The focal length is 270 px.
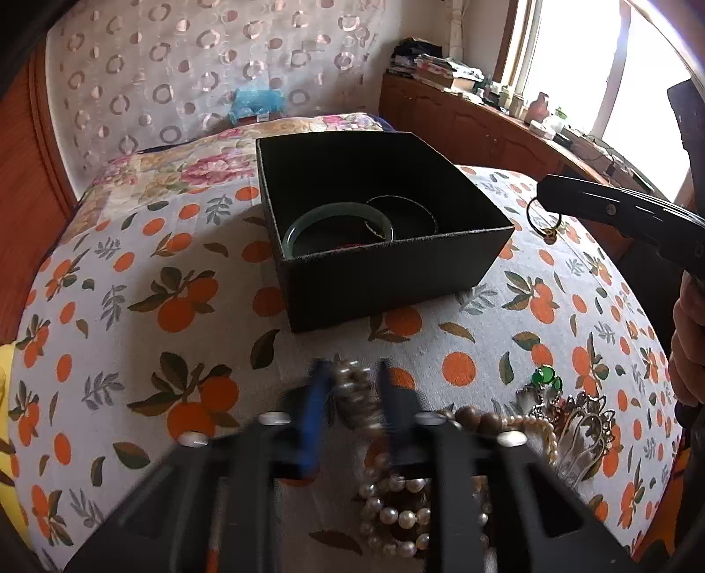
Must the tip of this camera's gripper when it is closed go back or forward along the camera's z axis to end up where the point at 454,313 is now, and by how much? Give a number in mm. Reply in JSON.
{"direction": "forward", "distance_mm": 32}

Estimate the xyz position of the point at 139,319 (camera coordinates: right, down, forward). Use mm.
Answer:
(-134, 12, 132)

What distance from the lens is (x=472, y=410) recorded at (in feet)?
0.39

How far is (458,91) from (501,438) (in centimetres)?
184.5

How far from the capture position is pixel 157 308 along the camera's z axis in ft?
0.45

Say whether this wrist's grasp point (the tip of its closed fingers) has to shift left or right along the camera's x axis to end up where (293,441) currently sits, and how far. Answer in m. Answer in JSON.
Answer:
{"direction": "left", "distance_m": 0.017}

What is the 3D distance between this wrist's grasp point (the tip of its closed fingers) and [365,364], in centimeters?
0.9

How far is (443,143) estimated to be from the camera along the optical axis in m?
1.42

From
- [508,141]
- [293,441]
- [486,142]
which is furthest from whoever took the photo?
[486,142]

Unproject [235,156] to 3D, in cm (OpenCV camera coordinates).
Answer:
(-44.6, -54.9, 86.2)

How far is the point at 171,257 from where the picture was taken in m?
0.16

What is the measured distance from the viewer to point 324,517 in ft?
0.29

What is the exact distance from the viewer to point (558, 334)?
0.533 feet

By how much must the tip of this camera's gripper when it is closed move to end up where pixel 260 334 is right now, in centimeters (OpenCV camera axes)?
(-4.9, -1.6, 0.8)

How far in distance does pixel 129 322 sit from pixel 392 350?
164 mm

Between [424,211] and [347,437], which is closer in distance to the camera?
[347,437]

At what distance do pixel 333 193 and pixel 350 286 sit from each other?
11.6cm

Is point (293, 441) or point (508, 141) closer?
point (293, 441)

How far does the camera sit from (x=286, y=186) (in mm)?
186

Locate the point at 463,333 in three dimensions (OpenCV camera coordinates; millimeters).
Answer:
(67, 20, 154)

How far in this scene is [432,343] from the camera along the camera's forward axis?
0.486 ft

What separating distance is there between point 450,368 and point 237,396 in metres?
0.11

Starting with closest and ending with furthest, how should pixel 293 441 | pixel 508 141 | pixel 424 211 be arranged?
1. pixel 293 441
2. pixel 424 211
3. pixel 508 141

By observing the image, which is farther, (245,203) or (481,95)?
(481,95)

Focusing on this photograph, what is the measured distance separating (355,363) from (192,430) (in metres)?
0.09

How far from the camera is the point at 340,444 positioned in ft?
0.37

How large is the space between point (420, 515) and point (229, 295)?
0.15 m
